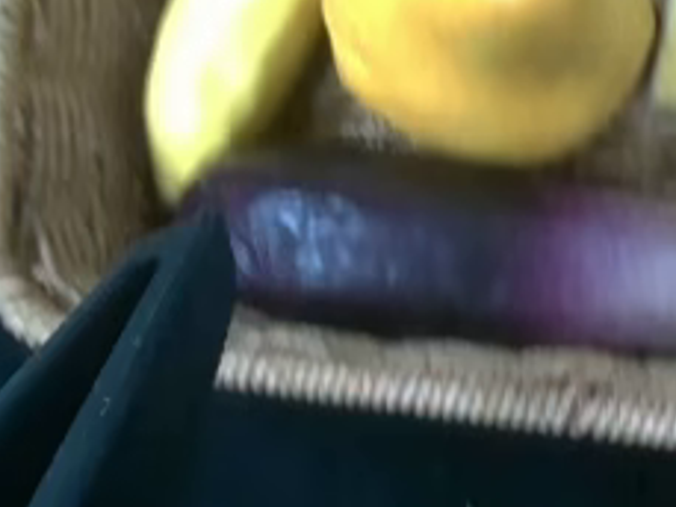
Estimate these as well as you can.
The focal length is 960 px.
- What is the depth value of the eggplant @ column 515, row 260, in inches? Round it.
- 8 in
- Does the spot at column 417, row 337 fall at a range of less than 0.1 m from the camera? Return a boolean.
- false
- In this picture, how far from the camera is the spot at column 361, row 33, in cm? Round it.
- 20 cm
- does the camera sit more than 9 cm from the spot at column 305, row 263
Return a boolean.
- true
